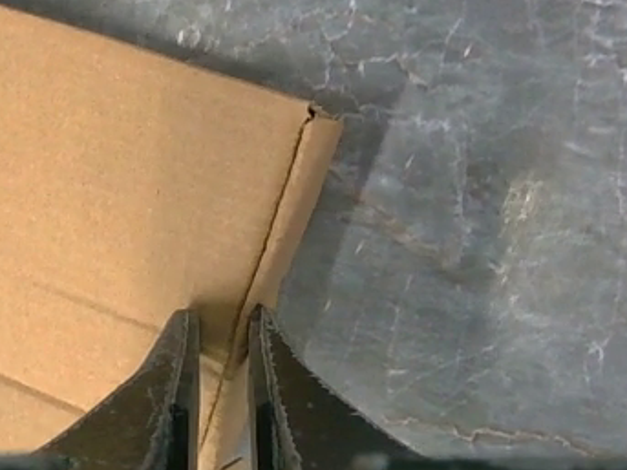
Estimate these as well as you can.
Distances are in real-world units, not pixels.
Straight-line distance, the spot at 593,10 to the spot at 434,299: 6.8 cm.
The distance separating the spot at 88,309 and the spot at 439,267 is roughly 7.8 cm.
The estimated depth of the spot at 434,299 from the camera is 16.5 cm.
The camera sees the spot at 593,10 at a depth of 14.8 cm.
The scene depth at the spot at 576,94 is 15.2 cm.
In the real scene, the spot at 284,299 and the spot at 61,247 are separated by 5.3 cm, point to point.
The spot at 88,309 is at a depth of 15.2 cm.
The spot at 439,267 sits 16.4 cm from the camera.
